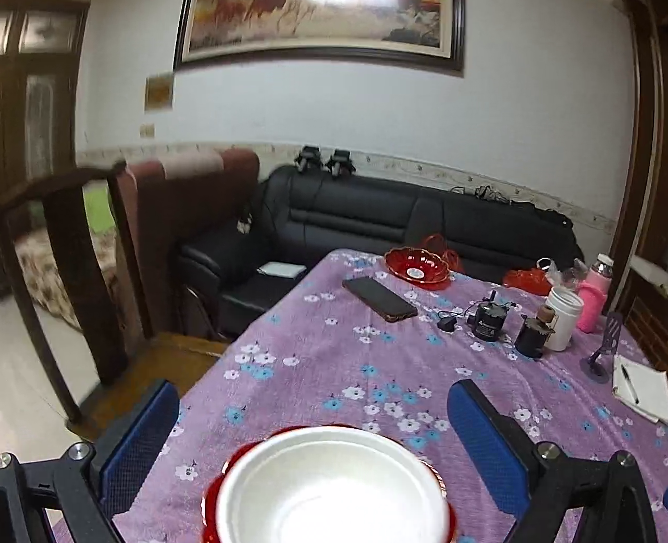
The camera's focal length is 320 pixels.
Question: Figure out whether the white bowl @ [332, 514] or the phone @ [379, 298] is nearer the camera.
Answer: The white bowl.

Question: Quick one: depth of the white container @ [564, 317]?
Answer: Roughly 0.501 metres.

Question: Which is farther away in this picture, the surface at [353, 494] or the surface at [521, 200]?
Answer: The surface at [521, 200].

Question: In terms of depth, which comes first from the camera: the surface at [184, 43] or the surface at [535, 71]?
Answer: The surface at [535, 71].

